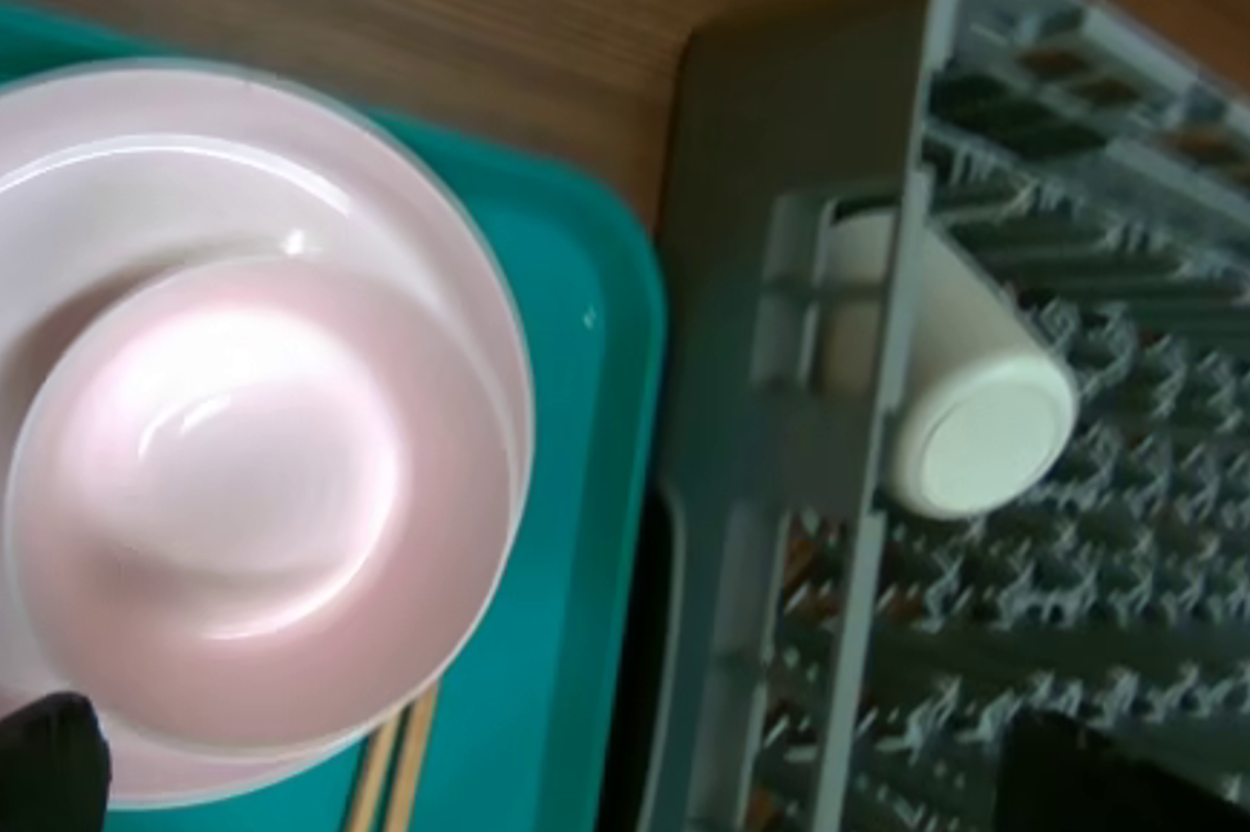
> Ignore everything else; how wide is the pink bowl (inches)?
4.6
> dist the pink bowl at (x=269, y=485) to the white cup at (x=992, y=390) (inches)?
7.9
